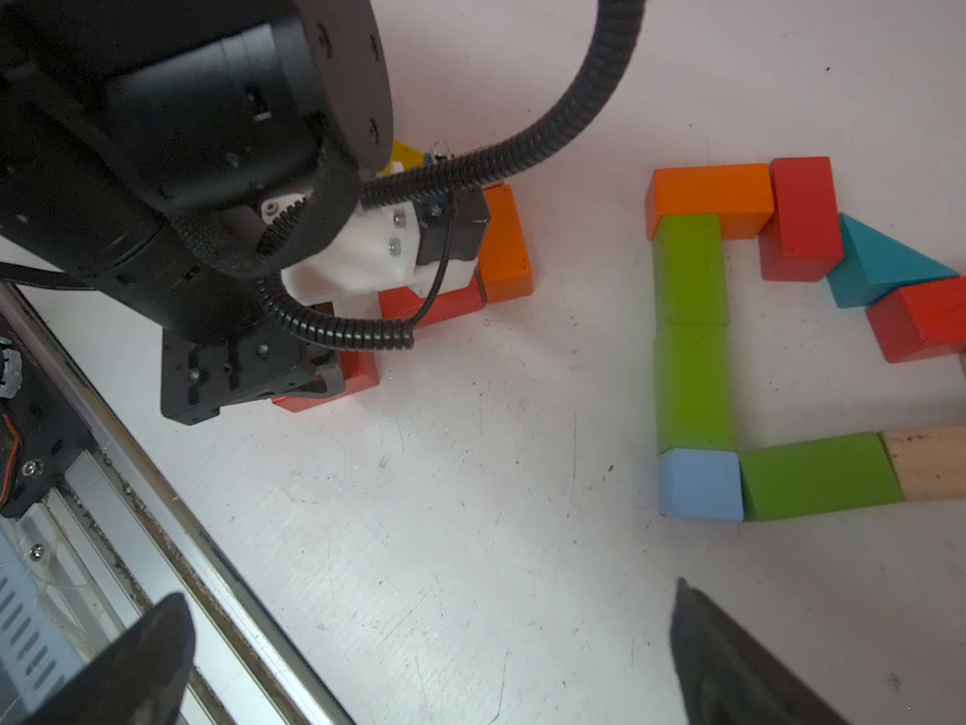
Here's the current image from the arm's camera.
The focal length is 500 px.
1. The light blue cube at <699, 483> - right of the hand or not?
Yes.
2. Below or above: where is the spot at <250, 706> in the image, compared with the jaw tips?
In the image, the spot at <250, 706> is below the jaw tips.
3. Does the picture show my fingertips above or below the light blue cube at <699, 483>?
The fingertips appear below the light blue cube at <699, 483> in the picture.
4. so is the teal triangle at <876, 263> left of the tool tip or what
No.
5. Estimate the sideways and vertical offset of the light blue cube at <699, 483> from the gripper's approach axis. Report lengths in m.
The alignment correction needed for the light blue cube at <699, 483> in the tool frame is 0.126 m right and 0.083 m down.
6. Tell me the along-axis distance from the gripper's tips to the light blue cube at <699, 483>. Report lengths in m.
The light blue cube at <699, 483> is 0.127 m ahead.
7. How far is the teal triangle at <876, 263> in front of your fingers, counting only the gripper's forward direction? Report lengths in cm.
18.5 cm from the fingertips.
